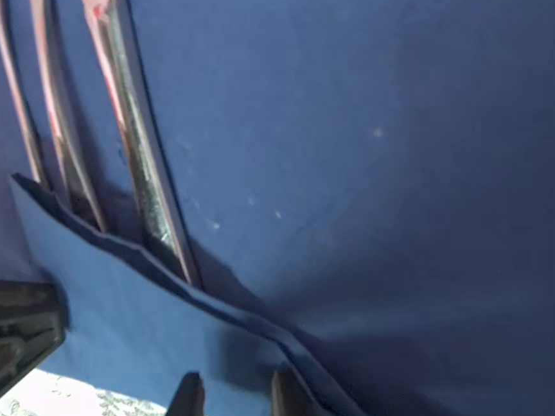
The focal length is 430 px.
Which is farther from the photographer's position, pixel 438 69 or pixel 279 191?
pixel 279 191

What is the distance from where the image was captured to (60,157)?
118mm

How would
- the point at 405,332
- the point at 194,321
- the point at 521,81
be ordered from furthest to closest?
1. the point at 194,321
2. the point at 405,332
3. the point at 521,81

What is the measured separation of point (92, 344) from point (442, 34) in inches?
5.06

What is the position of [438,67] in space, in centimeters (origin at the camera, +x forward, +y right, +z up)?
(6.6, 2.4, 2.0)

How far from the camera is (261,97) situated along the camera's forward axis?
82mm

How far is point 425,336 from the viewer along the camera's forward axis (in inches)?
3.26

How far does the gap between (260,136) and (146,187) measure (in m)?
0.036

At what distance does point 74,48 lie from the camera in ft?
0.341

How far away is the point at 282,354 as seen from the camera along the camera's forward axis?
0.321 feet

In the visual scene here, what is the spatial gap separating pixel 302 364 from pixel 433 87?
0.060 m

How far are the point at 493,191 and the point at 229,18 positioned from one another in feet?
0.176

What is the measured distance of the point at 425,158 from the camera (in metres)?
0.072

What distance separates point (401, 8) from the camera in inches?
2.58

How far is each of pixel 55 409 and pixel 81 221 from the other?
101 millimetres

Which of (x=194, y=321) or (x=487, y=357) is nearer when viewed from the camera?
(x=487, y=357)

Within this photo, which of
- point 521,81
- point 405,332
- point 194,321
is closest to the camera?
point 521,81

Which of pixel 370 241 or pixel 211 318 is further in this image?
pixel 211 318

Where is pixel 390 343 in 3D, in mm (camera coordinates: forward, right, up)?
(87, 21, -23)

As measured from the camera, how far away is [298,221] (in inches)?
3.47

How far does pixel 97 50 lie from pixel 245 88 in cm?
4.3

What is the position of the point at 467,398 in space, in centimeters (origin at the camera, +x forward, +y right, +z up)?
(8.3, 3.2, -3.0)

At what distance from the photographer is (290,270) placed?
9.3 centimetres
